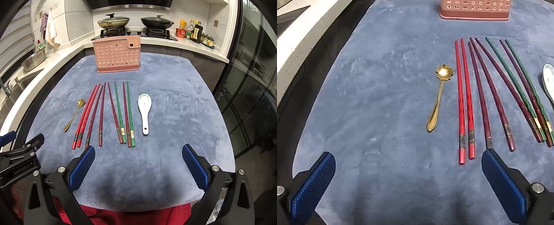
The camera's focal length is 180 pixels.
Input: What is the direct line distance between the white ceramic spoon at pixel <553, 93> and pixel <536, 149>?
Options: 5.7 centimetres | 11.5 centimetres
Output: 11.5 centimetres
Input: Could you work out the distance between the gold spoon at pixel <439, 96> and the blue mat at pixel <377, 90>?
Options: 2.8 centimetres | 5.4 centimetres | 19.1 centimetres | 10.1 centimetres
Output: 10.1 centimetres
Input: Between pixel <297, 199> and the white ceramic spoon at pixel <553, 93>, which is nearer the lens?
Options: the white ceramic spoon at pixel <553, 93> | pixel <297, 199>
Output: pixel <297, 199>
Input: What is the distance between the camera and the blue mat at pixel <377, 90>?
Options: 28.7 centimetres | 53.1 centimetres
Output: 28.7 centimetres
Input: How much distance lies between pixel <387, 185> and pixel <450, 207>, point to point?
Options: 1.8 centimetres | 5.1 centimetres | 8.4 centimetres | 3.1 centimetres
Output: 8.4 centimetres
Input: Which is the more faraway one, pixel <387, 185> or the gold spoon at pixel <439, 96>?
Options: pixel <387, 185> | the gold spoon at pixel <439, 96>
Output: the gold spoon at pixel <439, 96>
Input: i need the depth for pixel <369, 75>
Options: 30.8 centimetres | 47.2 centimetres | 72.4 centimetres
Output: 30.8 centimetres
